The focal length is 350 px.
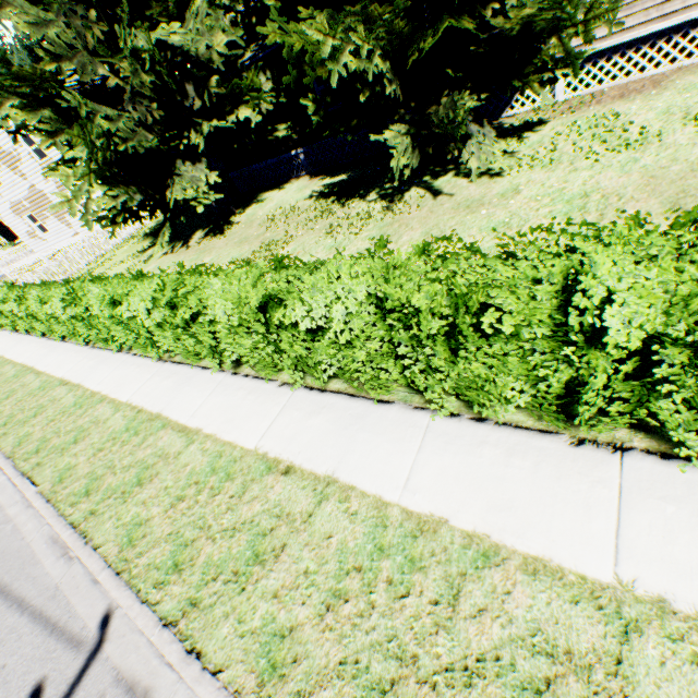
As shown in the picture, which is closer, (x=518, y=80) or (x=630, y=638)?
(x=630, y=638)

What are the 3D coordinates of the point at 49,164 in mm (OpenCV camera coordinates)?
(-18872, -11653, 22000)

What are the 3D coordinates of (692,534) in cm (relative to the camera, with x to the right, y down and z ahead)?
(251, 136, 256)

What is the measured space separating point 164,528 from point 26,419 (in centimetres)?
667

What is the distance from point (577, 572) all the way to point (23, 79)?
1656 cm

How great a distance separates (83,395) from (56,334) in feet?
17.0

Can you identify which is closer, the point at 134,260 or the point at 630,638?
the point at 630,638

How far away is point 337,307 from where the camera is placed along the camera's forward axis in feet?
12.0

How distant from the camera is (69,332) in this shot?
35.1ft

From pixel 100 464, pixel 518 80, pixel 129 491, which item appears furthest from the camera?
pixel 518 80

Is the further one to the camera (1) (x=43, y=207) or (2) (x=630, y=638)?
(1) (x=43, y=207)

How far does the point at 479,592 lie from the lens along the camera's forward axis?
9.12ft

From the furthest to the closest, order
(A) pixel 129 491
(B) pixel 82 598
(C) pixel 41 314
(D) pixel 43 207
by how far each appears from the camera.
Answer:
(D) pixel 43 207, (C) pixel 41 314, (A) pixel 129 491, (B) pixel 82 598

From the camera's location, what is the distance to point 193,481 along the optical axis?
15.8 feet

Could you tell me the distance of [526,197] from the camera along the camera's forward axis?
23.4 feet

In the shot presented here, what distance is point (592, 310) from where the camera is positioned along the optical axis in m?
2.45

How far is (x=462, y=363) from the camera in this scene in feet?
11.8

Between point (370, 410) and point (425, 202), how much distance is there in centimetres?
648

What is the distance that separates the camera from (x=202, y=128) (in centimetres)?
1157

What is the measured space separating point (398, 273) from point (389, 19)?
5.88m

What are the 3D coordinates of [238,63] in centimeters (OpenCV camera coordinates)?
(-403, -1038, 1270)

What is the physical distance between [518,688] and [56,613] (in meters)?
5.19

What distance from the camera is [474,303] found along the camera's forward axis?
2.78 metres
